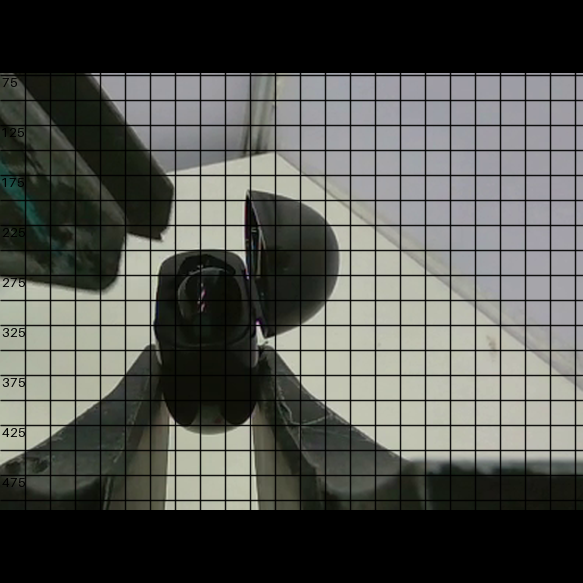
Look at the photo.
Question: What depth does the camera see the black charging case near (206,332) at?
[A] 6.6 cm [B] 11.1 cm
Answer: B

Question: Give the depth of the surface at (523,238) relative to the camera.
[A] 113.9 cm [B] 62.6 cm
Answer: B

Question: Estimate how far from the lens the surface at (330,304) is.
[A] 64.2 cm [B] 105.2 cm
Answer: A

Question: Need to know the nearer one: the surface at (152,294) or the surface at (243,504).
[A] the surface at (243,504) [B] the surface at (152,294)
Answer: A

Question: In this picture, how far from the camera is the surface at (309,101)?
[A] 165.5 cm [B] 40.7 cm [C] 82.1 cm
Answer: C

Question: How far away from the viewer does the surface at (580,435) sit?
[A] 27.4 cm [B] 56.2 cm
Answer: B

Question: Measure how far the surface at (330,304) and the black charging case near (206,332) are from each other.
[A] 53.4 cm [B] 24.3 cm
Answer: A

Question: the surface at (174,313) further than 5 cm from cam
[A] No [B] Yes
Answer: B

